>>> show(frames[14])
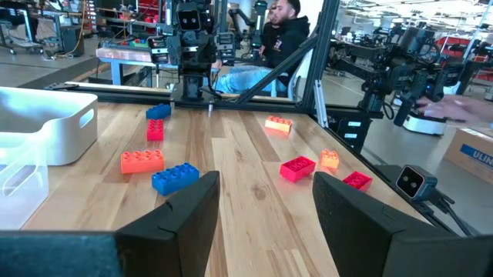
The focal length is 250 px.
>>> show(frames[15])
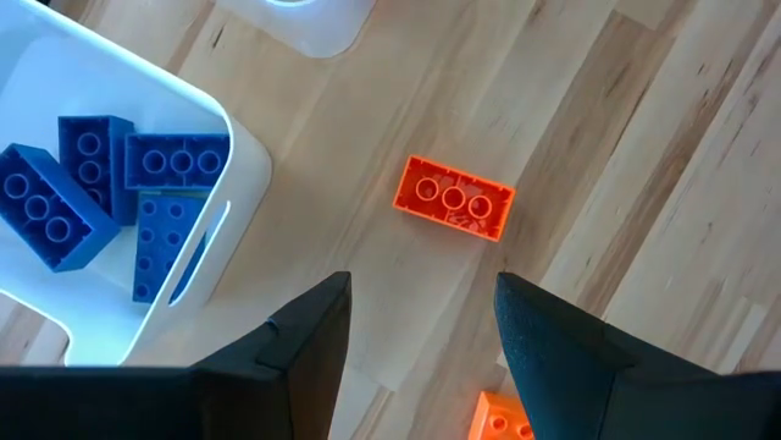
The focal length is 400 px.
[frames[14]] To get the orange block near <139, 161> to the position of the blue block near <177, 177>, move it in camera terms 6.9 cm right, 2.0 cm down and 2.9 cm back.
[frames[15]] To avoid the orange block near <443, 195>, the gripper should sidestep left.
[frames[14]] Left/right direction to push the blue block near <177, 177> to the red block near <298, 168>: right.
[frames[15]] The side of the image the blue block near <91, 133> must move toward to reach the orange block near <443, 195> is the right.
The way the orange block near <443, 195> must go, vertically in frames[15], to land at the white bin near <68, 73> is up.
